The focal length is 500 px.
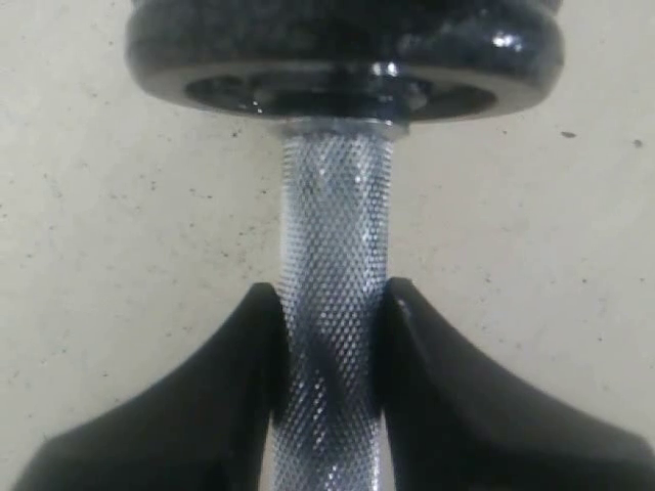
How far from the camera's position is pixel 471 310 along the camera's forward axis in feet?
0.542

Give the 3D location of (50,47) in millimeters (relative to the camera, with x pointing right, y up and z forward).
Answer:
(-89, 57, 165)

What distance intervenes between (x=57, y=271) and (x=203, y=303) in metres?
0.048

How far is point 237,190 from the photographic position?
0.165 m

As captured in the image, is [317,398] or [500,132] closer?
[317,398]

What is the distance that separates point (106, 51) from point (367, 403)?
136 mm

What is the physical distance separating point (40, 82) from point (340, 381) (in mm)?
137

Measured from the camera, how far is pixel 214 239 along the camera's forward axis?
0.165 metres

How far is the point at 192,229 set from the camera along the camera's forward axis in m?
0.165

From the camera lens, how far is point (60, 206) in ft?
0.540

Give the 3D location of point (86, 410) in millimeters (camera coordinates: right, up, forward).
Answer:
(-77, -61, 164)

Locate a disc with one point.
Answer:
[349, 50]

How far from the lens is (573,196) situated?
0.167m

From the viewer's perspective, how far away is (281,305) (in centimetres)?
10.9

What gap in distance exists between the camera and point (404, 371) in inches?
3.75

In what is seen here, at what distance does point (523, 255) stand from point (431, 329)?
8.3 centimetres

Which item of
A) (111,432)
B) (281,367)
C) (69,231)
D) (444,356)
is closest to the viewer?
(111,432)

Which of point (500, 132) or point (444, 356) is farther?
point (500, 132)
